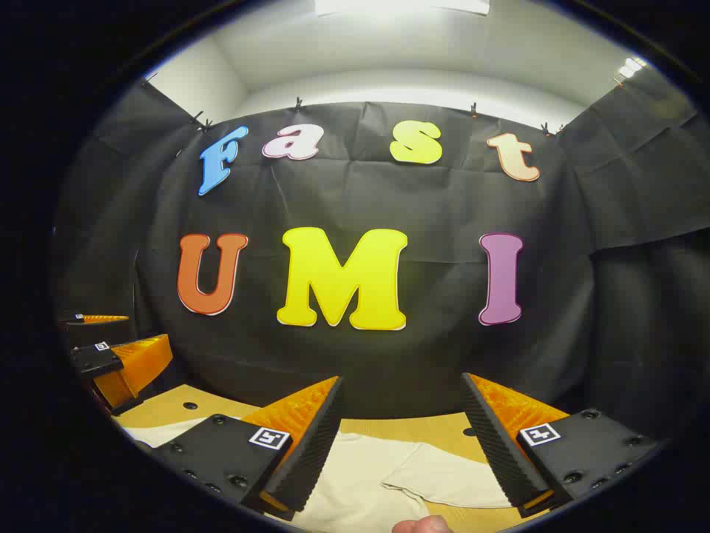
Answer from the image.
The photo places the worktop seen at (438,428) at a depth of 518mm.
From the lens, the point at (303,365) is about 642mm away.
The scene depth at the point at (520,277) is 627mm.
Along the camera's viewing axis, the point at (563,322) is 564mm out.
